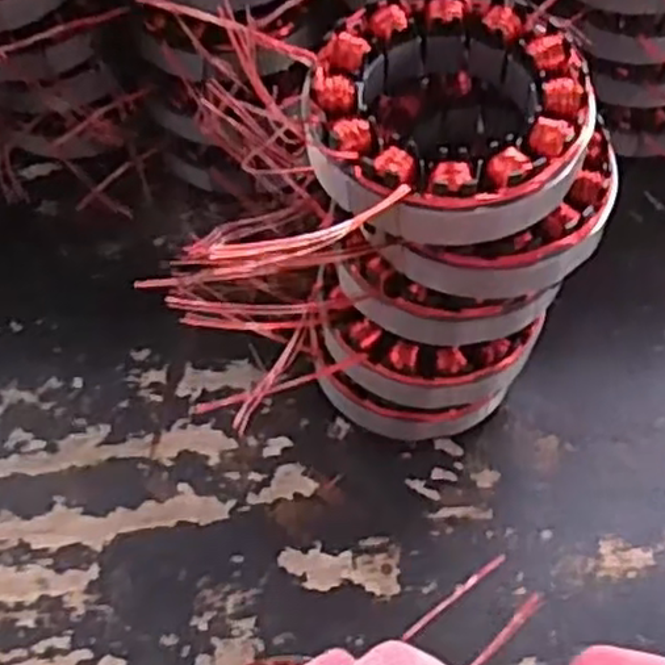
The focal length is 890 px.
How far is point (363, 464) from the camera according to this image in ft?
1.221

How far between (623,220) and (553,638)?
201 millimetres

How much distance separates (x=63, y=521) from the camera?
36.2 cm

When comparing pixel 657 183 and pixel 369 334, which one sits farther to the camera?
pixel 657 183

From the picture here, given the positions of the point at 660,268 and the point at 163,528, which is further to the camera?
the point at 660,268

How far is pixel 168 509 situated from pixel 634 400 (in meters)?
0.201

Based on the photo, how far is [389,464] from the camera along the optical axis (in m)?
0.372

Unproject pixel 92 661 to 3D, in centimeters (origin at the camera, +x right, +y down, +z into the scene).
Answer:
(-8.5, 11.8, 33.7)

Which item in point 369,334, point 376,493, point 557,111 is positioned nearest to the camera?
point 557,111

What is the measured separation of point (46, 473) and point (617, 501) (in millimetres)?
232

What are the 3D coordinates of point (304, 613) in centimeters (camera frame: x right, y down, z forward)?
(-1.0, 10.5, 34.4)

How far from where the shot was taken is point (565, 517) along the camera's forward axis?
35.9 cm

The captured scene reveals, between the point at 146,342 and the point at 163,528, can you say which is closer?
the point at 163,528

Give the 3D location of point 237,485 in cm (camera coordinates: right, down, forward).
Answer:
(-3.8, 6.1, 36.9)

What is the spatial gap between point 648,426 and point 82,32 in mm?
294

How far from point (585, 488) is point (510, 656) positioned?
74 mm

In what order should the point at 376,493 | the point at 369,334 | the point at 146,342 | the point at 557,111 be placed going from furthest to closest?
1. the point at 146,342
2. the point at 376,493
3. the point at 369,334
4. the point at 557,111

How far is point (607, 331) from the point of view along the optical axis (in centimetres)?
39.8

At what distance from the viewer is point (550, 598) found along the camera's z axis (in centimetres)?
34.0

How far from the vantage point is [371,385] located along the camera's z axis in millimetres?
344

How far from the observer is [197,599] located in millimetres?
345

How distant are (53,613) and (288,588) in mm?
87

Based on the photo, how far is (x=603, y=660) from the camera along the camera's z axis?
0.275 metres
